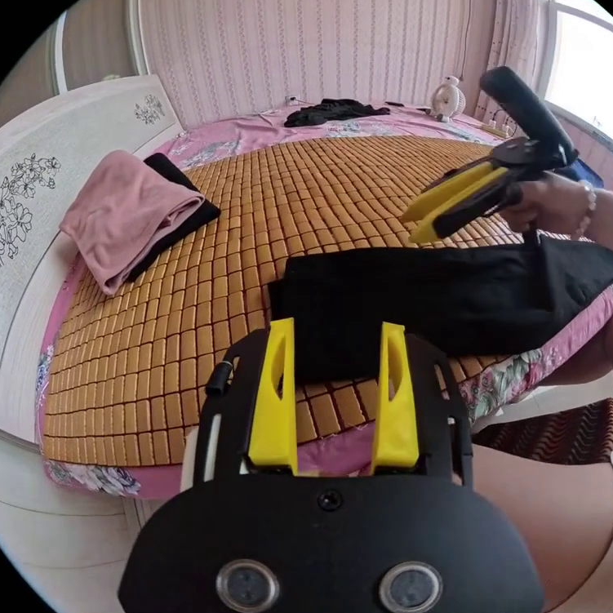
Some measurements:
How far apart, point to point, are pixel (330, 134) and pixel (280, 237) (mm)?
approx. 879 mm
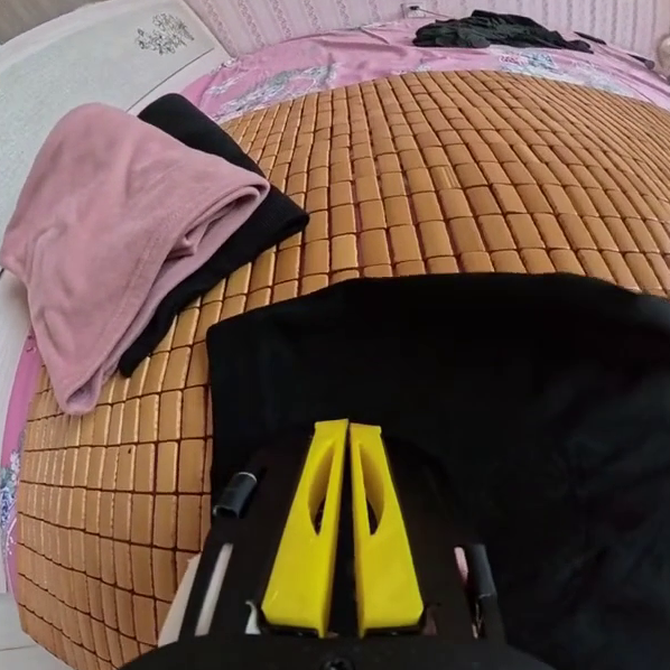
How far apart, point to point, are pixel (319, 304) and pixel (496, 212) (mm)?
approx. 220 mm
